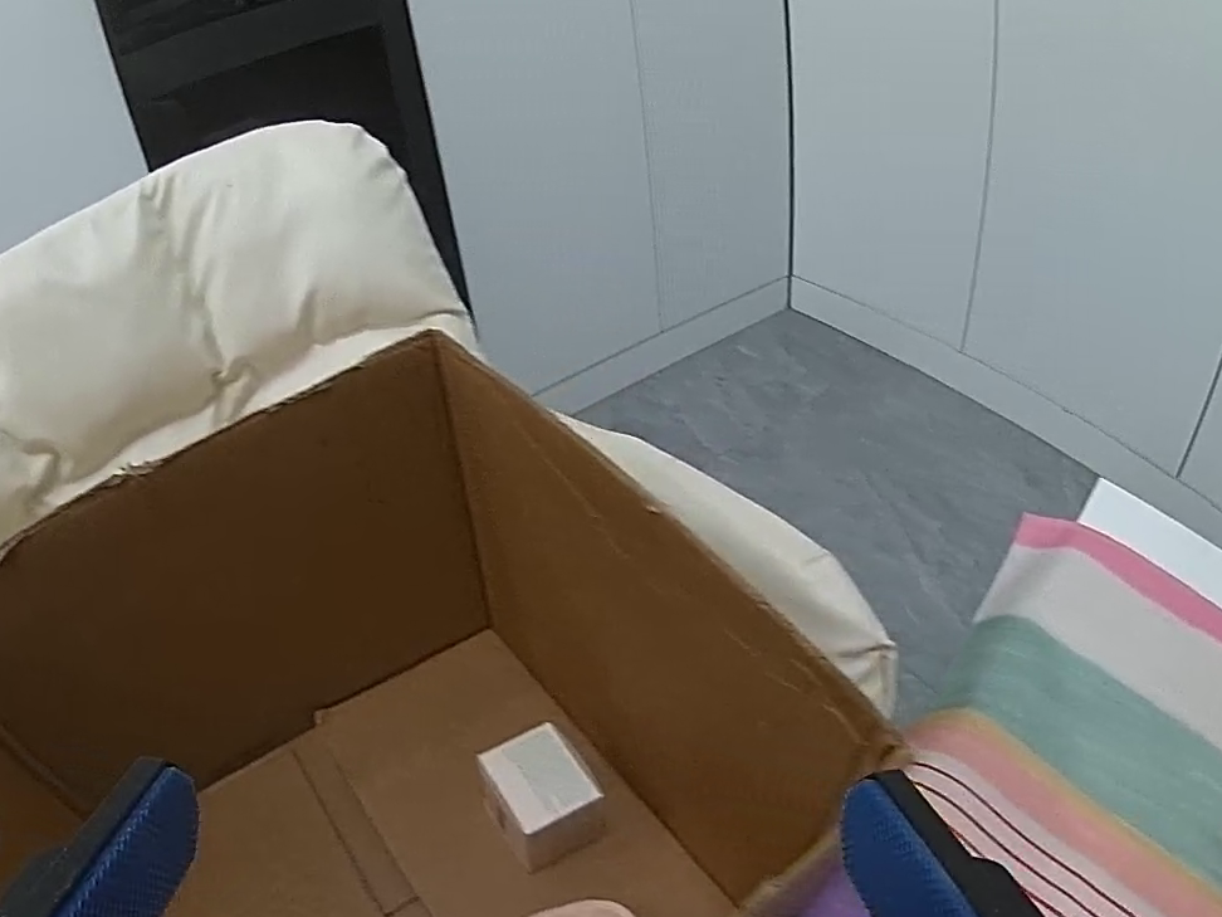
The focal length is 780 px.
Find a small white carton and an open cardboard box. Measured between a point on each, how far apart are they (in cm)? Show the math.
Small white carton: pixel (544, 791), depth ≈ 36.1 cm
Open cardboard box: pixel (210, 622), depth ≈ 37.2 cm
Gap across the image ≈ 18.7 cm
Depth gap = 37.2 − 36.1 = 1.1 cm
Distance = √(gap across the image² + depth gap²) = √(18.7² + 1.1²) = 18.7 cm
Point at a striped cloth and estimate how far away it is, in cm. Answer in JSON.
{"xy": [1139, 835], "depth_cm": 28.4}
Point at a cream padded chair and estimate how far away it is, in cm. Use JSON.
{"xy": [132, 345], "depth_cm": 47.2}
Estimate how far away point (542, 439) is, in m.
0.31
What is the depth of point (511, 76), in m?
0.95
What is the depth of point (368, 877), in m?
0.39
